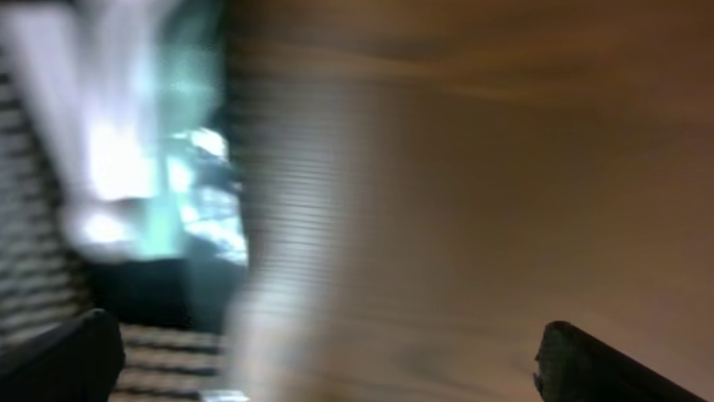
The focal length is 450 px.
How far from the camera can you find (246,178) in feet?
0.823

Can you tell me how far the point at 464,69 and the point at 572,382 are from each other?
0.544ft

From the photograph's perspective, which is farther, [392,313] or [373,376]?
[373,376]

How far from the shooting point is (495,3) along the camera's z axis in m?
0.205

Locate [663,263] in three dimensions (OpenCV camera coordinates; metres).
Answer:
(0.186, 0.038, 0.284)

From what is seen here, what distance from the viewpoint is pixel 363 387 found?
1.140 feet

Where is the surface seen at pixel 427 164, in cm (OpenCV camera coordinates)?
(3.8, -2.0, 24.7)

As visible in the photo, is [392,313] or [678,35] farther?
[392,313]

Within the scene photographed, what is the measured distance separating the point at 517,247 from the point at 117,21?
248 millimetres

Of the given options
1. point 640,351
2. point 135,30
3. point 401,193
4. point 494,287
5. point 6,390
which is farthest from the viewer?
point 640,351

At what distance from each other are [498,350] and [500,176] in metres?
0.141

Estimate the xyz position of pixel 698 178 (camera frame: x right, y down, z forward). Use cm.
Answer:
(18.4, -1.3, 25.3)

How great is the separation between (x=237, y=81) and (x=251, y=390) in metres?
0.246

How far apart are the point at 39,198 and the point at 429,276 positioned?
233mm

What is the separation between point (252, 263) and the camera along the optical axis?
28.4 cm

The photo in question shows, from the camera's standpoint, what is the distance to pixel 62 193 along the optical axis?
0.246 metres

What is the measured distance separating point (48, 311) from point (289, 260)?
0.474 feet

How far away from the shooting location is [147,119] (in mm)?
219

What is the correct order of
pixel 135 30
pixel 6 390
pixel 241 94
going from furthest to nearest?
pixel 241 94 > pixel 135 30 > pixel 6 390

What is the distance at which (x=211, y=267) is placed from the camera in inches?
11.00

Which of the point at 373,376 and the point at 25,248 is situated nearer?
the point at 25,248

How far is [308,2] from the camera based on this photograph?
203 mm

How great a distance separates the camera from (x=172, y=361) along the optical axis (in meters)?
0.286
